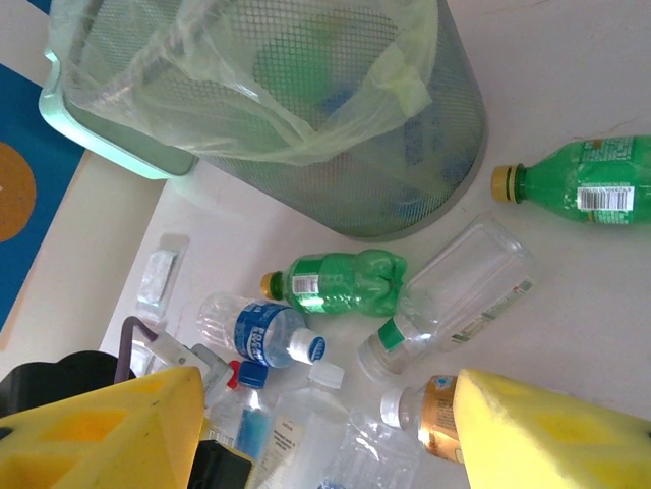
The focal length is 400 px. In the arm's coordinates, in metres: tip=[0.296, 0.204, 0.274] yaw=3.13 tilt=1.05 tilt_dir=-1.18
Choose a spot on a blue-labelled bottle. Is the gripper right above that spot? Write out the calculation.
Blue-labelled bottle: at (260, 331)
Where the gripper would land: (530, 422)
Error right in the image ≈ -0.212 m
Error up in the image ≈ 0.082 m
Image right, in the arm's axes = (cos(yaw), sin(yaw)) = (cos(3.13), sin(3.13)) = (-1.000, 0.012)
Image up, in the arm's axes = (-sin(yaw), cos(yaw)) = (-0.012, -1.000)
Move = error right × image right + error up × image up = -0.212 × (-1.000, 0.012) + 0.082 × (-0.012, -1.000) = (0.211, -0.085) m
Goal = tip + move = (0.296, 0.204) + (0.211, -0.085) = (0.507, 0.119) m
Distance to move = √(0.211² + (-0.085)²) = 0.227 m
Lined up (within 0.02 m)? 0.227 ≥ 0.02, so no
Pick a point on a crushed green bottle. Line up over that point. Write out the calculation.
Crushed green bottle: at (346, 280)
Where the gripper would land: (530, 422)
Error right in the image ≈ -0.120 m
Error up in the image ≈ 0.118 m
Image right, in the arm's axes = (cos(yaw), sin(yaw)) = (cos(3.13), sin(3.13)) = (-1.000, 0.012)
Image up, in the arm's axes = (-sin(yaw), cos(yaw)) = (-0.012, -1.000)
Move = error right × image right + error up × image up = -0.120 × (-1.000, 0.012) + 0.118 × (-0.012, -1.000) = (0.119, -0.119) m
Goal = tip + move = (0.296, 0.204) + (0.119, -0.119) = (0.415, 0.085) m
Distance to move = √(0.119² + (-0.119)²) = 0.168 m
Already lined up (within 0.02 m)? 0.168 ≥ 0.02, so no
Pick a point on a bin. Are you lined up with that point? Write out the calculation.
Bin: at (406, 153)
Where the gripper would land: (530, 422)
Error right in the image ≈ -0.032 m
Error up in the image ≈ 0.184 m
Image right, in the arm's axes = (cos(yaw), sin(yaw)) = (cos(3.13), sin(3.13)) = (-1.000, 0.012)
Image up, in the arm's axes = (-sin(yaw), cos(yaw)) = (-0.012, -1.000)
Move = error right × image right + error up × image up = -0.032 × (-1.000, 0.012) + 0.184 × (-0.012, -1.000) = (0.030, -0.184) m
Goal = tip + move = (0.296, 0.204) + (0.030, -0.184) = (0.326, 0.020) m
Distance to move = √(0.030² + (-0.184)²) = 0.186 m
Lined up (within 0.02 m)? 0.186 ≥ 0.02, so no
